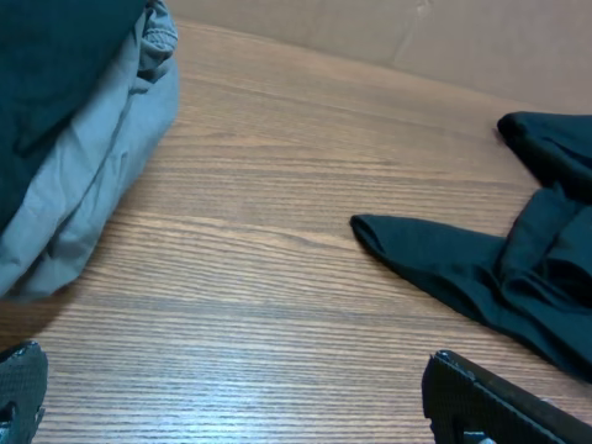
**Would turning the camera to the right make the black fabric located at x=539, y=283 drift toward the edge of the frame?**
No.

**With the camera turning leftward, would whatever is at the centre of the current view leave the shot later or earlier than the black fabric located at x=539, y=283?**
Later.

